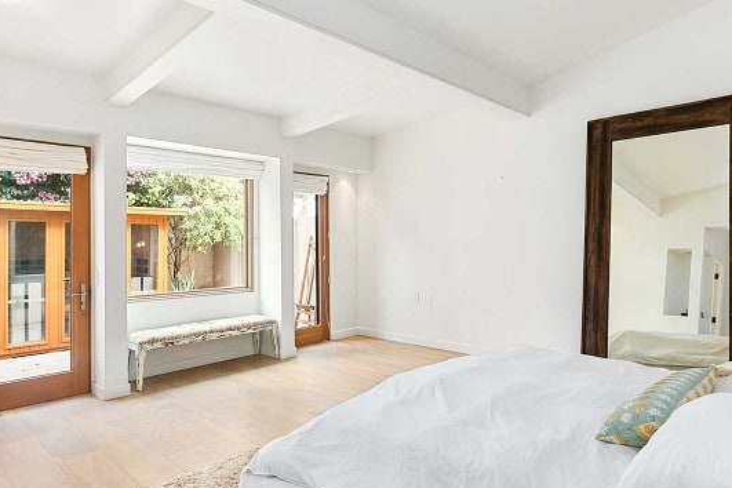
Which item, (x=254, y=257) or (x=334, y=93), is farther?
(x=254, y=257)

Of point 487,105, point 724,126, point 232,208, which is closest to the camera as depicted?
point 724,126

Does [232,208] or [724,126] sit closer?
[724,126]

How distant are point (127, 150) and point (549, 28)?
12.1 ft

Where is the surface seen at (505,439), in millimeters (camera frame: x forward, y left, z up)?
(1538, -452, -631)

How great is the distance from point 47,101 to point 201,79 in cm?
112

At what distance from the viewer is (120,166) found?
4269mm

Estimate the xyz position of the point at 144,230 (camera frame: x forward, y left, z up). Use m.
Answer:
(5.06, 2.18, 0.12)

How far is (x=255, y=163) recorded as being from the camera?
558cm

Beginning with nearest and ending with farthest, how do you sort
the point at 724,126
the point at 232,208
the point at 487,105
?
1. the point at 724,126
2. the point at 487,105
3. the point at 232,208

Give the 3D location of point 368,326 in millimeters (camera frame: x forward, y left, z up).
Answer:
(6672, -56, -1123)

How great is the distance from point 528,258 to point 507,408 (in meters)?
3.22

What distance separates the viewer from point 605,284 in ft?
13.2

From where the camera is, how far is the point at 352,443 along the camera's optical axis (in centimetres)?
175

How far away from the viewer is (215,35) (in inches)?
121

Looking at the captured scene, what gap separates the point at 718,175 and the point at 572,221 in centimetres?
121

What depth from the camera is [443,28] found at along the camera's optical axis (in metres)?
3.53

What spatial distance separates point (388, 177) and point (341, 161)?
0.64m

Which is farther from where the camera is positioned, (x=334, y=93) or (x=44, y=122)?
(x=334, y=93)

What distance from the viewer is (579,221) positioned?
4360 millimetres

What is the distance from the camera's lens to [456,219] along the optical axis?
5515 mm

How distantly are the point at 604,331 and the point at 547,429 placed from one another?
283 centimetres

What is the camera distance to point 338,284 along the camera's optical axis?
259 inches
